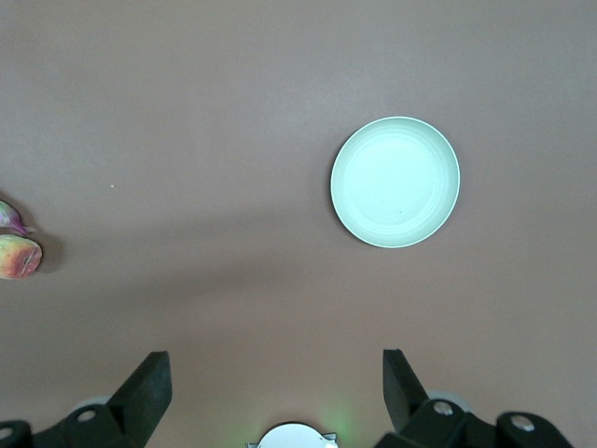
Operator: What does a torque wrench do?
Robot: It tightens a bolt or nut to a set torque.
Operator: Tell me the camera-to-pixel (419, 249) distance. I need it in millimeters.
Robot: 664 millimetres
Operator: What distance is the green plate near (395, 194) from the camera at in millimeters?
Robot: 639 millimetres
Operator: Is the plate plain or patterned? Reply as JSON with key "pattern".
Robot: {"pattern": "plain"}
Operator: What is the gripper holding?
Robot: The gripper isn't holding anything.
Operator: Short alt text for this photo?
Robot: Tabletop seen from a robot gripper
